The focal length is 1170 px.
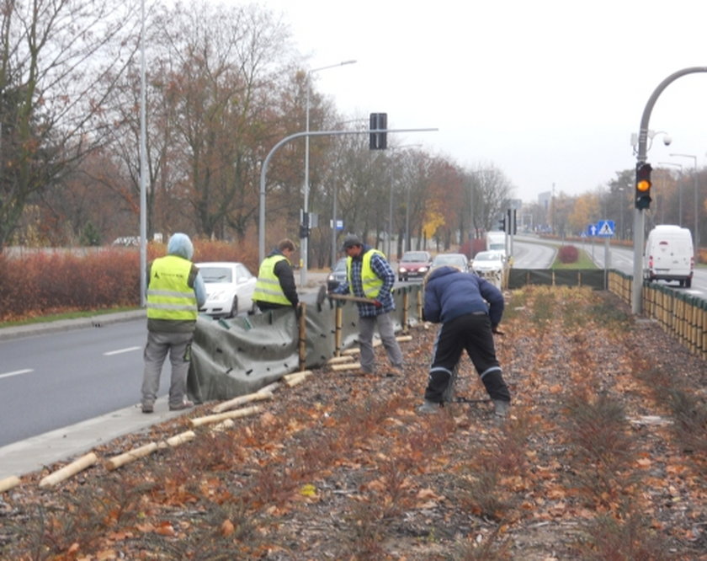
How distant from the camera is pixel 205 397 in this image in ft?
41.4

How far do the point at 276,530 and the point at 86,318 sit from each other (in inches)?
904

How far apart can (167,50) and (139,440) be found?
45.2 m

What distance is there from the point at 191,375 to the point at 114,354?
7.87 meters

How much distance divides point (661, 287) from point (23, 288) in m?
15.1

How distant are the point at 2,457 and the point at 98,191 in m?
58.9

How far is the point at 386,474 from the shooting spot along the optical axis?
26.4 ft

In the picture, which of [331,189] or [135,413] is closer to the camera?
[135,413]

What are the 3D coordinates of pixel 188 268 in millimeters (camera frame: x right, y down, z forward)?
(-1655, -123, 11789)

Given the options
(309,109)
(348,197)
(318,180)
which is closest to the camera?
(309,109)

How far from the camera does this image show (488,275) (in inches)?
1815

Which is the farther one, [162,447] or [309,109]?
[309,109]

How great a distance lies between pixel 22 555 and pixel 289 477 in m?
2.40

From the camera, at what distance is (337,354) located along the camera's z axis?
17.4 meters

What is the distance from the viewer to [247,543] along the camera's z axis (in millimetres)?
6215

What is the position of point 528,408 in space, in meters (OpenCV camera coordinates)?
(1.76, 1.29, 11.73)

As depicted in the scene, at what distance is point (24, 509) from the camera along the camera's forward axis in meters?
7.14

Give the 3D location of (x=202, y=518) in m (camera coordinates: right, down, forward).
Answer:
(-0.87, 1.37, 6.76)

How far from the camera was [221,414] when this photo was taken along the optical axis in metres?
11.2

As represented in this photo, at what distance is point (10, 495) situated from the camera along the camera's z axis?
7609 millimetres

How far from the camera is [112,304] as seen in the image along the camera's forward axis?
3375 centimetres

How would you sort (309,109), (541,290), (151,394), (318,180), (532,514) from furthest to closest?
(318,180)
(309,109)
(541,290)
(151,394)
(532,514)

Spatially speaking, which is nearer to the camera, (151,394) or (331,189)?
(151,394)
